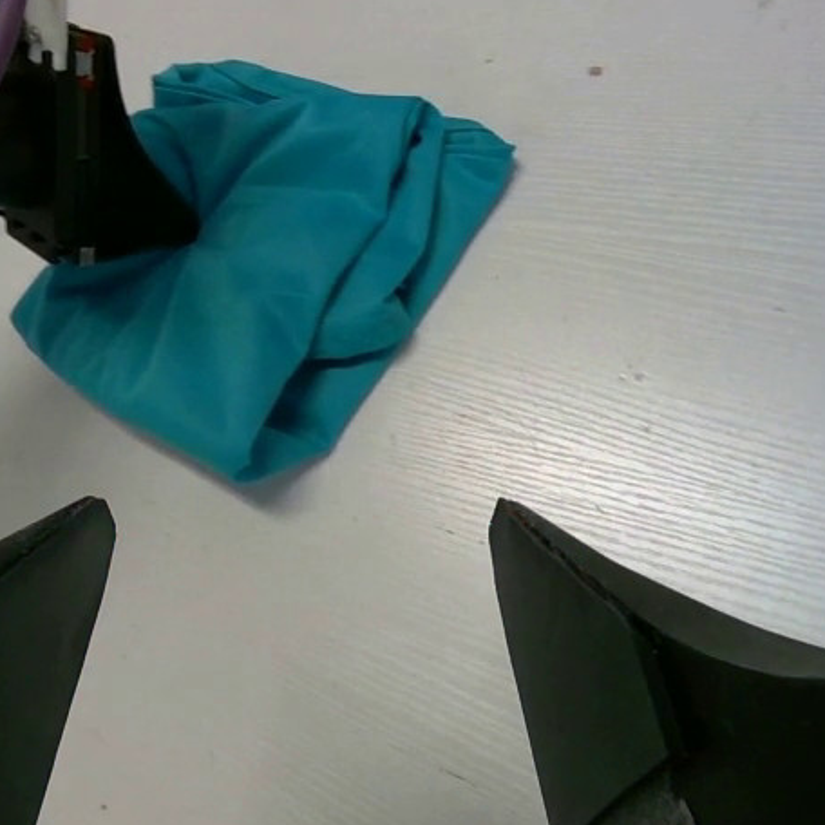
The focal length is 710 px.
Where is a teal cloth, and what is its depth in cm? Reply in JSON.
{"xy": [239, 346], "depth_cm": 32.7}
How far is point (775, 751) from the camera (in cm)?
5.7
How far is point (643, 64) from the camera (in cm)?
32.9
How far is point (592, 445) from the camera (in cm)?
29.2
